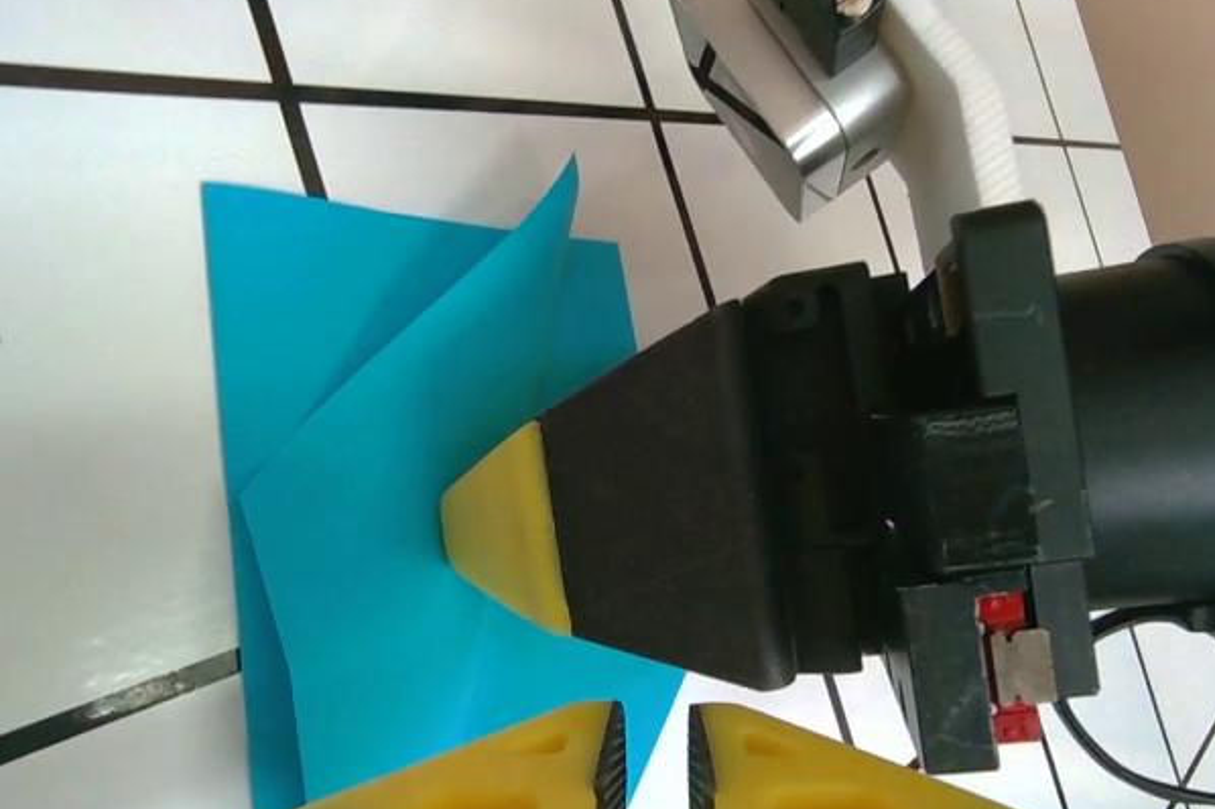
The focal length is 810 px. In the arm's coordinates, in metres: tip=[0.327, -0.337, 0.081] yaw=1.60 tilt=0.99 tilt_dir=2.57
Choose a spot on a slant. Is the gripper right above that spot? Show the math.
Slant: at (346, 362)
Where the gripper would land: (404, 721)
Offset right in the picture ≈ -0.018 m
Offset up in the picture ≈ 0.065 m
Picture right, in the arm's axes = (cos(yaw), sin(yaw)) = (cos(1.60), sin(1.60)) = (-0.029, 1.000)
Picture up, in the arm's axes = (-sin(yaw), cos(yaw)) = (-1.000, -0.029)
Move = offset right · picture right + offset up · picture up = -0.018 · (-0.029, 1.000) + 0.065 · (-1.000, -0.029) = (-0.064, -0.020) m
Goal = tip + move = (0.327, -0.337) + (-0.064, -0.020) = (0.263, -0.357) m
Length of the move = √((-0.064)² + (-0.020)²) = 0.067 m
Lined up (within 0.02 m)? 0.067 ≥ 0.02, so no
